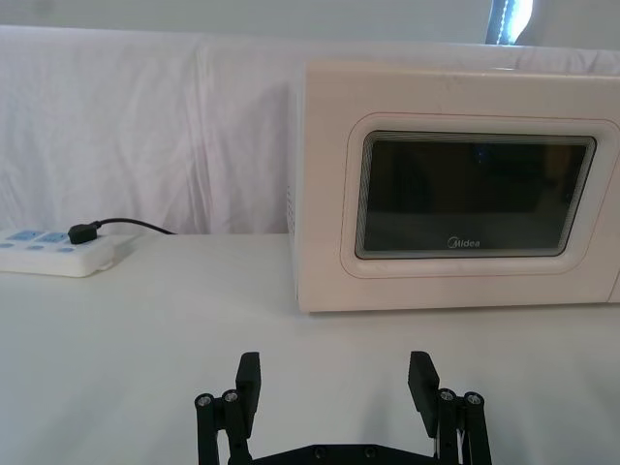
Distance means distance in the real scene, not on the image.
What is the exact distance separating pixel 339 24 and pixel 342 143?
63.4cm

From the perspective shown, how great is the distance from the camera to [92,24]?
781 mm

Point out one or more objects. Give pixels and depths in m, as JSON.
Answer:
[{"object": "white power strip", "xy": [57, 253], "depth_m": 0.475}]

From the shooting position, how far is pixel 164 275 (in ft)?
1.621

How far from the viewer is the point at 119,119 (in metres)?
0.612

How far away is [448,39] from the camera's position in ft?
2.828

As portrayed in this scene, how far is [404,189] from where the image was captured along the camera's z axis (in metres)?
0.360

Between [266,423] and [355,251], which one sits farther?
[355,251]

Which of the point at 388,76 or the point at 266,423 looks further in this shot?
the point at 388,76

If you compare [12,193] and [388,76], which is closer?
[388,76]

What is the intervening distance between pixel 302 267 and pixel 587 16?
3.164 ft

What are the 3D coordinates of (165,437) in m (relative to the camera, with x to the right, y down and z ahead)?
(-0.105, 0.146, 0.270)

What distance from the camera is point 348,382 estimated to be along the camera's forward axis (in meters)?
0.326

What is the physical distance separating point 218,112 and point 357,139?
0.373m

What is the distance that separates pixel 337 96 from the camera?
0.313m

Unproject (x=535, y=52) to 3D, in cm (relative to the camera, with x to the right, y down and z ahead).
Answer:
(37.7, -30.4, 64.6)

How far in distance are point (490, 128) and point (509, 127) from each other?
1.7 cm

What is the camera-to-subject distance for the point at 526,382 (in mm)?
330
